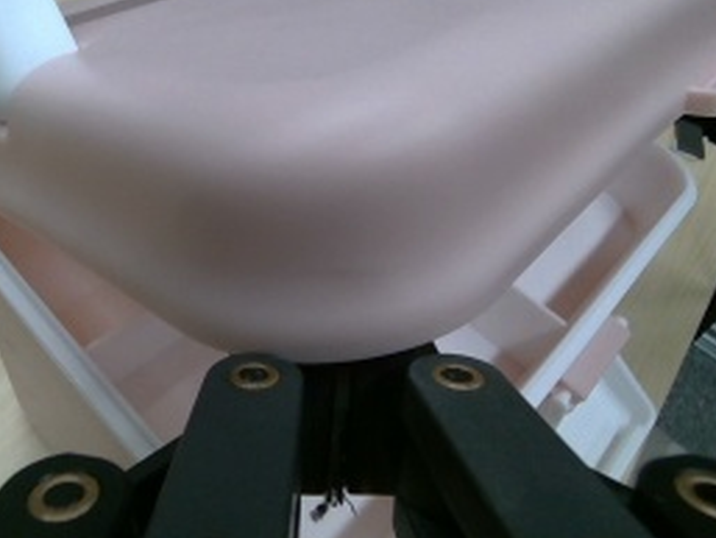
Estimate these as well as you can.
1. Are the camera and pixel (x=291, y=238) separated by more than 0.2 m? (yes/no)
No.
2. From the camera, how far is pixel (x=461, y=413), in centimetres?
Looks like 6.9 cm.
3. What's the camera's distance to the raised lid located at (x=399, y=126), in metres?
Depth: 0.075 m.
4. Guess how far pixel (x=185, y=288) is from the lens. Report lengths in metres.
Roughly 0.080 m.
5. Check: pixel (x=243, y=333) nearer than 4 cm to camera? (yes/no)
No.
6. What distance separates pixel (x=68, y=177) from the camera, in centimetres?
Maybe 8.5 cm.
